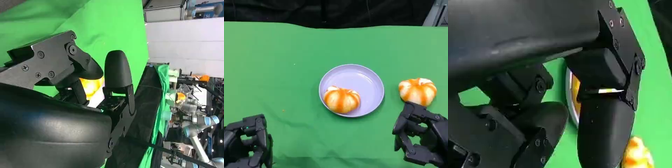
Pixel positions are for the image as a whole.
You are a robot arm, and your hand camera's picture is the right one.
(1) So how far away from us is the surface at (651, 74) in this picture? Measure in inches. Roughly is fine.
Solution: 26 in
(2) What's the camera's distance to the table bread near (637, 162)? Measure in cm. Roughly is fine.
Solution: 49 cm
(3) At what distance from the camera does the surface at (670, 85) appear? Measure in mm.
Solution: 757 mm
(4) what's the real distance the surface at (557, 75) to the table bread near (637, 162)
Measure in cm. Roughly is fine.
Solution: 24 cm
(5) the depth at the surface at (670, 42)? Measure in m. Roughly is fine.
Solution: 1.05 m
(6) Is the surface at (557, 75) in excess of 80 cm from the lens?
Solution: no
